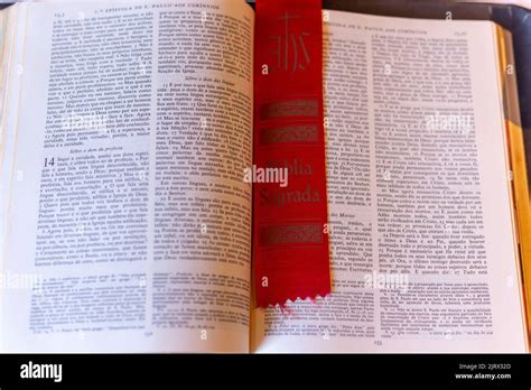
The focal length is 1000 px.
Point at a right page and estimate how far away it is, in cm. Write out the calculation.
Position in the image: (412, 196)
Endpoints: (402, 351), (419, 21)
Size in the image = sqrt((419 - 402)^2 + (351 - 21)^2) = 330 px
Actual size: about 18.5 cm
Depth = focal length * actual size / size in the image = 1000 * 18.5 / 330 = 56.1 cm
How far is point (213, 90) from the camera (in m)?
0.551
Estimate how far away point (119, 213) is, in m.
0.534
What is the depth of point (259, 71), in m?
0.576
